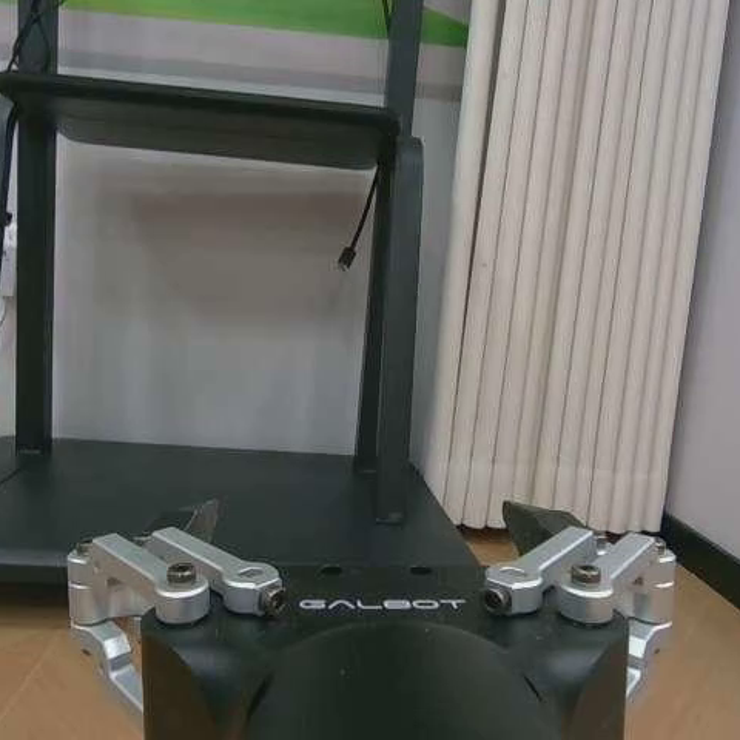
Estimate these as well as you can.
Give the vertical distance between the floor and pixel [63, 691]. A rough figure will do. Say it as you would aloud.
zero centimetres
